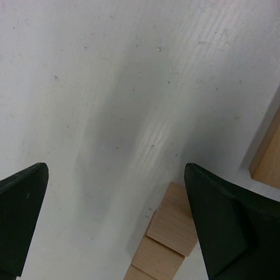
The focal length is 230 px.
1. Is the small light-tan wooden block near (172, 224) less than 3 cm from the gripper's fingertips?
no
